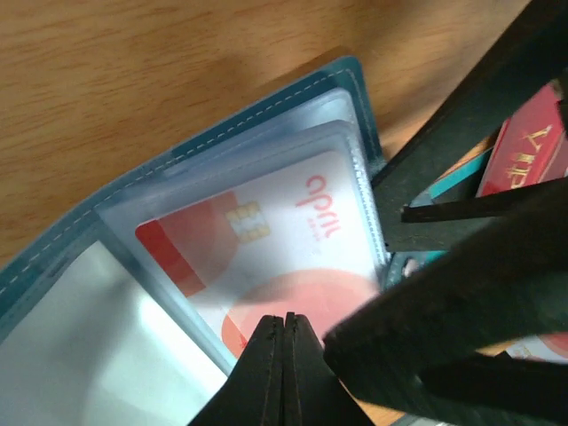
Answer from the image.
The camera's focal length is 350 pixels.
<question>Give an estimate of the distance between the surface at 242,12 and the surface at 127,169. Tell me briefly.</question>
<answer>The Euclidean distance from the surface at 242,12 to the surface at 127,169 measures 1.9 inches.</answer>
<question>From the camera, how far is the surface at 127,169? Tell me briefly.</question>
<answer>The z-distance from the camera to the surface at 127,169 is 3.5 inches.</answer>
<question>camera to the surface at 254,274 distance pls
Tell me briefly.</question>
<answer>The distance between the lens and the surface at 254,274 is 4.0 inches.</answer>
